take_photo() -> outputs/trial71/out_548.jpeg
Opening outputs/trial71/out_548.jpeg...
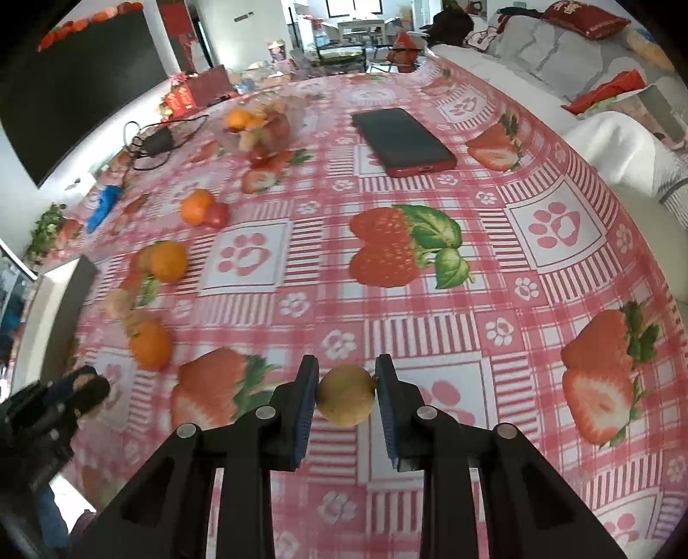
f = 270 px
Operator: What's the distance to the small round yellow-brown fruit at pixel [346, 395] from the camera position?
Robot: 4.0 inches.
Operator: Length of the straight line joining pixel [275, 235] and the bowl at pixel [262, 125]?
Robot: 6.3 inches.
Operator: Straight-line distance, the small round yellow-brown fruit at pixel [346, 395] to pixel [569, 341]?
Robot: 5.6 inches.
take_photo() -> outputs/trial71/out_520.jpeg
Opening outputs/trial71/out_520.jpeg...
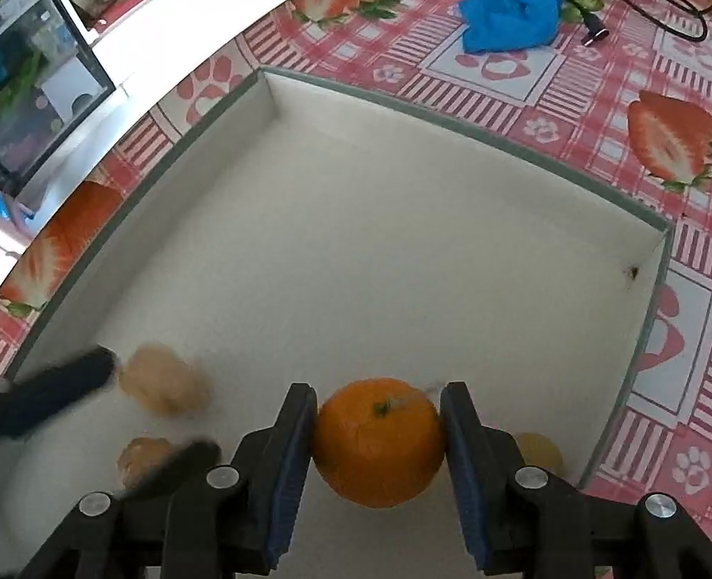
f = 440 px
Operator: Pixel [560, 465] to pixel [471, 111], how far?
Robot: 7.0 inches.
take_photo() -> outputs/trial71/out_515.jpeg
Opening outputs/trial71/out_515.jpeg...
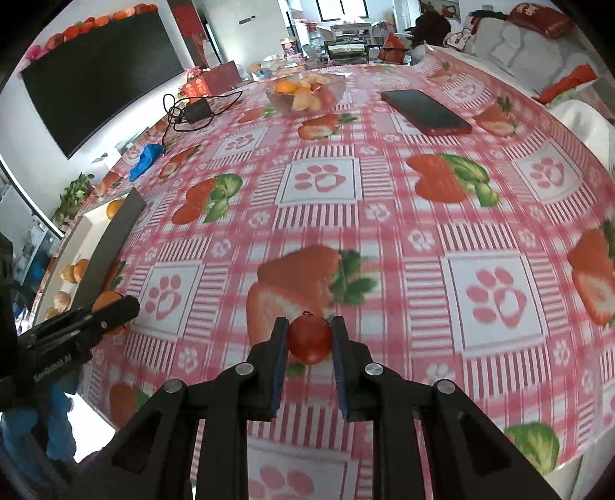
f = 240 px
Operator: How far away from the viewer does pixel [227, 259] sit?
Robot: 7.1 inches.
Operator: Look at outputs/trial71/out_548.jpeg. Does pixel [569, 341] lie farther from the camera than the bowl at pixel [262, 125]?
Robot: No.
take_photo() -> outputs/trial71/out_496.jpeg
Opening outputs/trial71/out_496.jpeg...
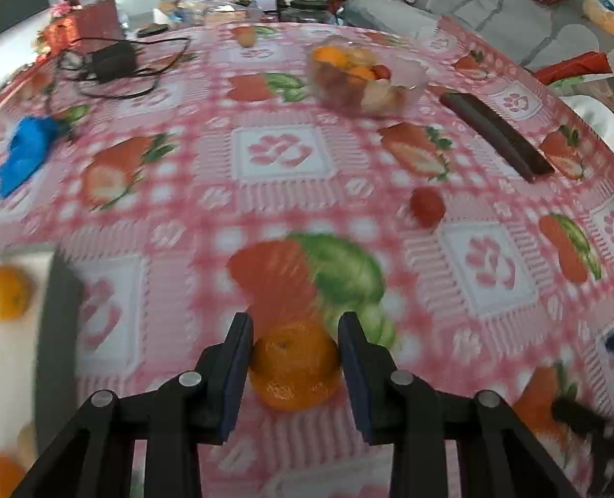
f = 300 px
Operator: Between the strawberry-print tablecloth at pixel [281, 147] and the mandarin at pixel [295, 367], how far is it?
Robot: 7.0 inches.
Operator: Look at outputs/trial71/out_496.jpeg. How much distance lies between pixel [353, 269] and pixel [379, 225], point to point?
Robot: 1.6 inches.
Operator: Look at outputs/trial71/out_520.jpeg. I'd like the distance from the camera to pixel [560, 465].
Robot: 4.6 inches.
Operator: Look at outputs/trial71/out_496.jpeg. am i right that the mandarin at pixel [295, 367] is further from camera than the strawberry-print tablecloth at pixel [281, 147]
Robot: No.
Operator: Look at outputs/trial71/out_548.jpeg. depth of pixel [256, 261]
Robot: 7.6 inches.
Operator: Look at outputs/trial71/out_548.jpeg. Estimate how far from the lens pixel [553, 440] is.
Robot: 3.9 inches.
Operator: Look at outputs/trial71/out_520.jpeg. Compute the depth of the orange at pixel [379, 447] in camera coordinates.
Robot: 3.9 inches.
